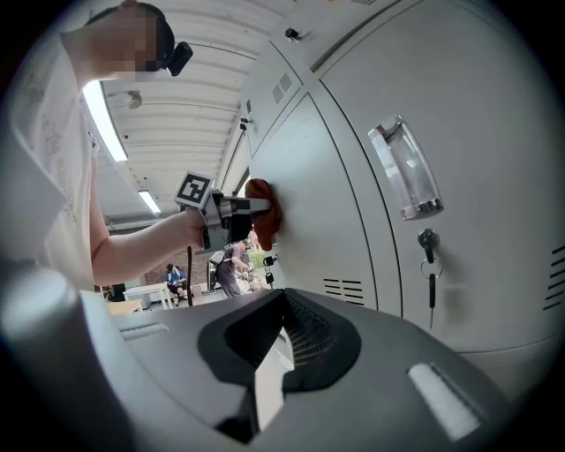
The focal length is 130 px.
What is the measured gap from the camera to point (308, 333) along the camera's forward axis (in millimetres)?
72

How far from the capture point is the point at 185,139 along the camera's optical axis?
165.1cm

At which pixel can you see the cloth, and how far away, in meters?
(266,209), 0.278 meters

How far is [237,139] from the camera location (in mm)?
1799

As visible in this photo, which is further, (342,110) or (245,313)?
(342,110)

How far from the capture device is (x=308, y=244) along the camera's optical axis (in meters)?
0.23

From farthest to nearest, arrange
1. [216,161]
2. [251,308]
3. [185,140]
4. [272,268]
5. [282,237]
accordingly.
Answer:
[216,161] > [185,140] > [272,268] > [282,237] > [251,308]

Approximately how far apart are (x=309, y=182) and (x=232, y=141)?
220.0 cm

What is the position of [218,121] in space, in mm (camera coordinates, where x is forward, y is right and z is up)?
(1553, -940, 1517)

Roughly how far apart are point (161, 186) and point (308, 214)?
3.87 meters

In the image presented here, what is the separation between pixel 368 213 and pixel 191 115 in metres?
2.30

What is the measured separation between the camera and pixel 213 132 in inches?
68.03

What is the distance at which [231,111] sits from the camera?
4.800 feet

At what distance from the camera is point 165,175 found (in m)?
2.23

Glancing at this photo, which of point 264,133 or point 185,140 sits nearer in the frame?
point 264,133

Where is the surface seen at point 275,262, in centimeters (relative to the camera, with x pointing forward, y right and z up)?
(33.2, -1.7, -9.6)

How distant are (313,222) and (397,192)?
0.412 feet

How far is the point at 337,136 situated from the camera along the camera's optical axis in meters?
0.15
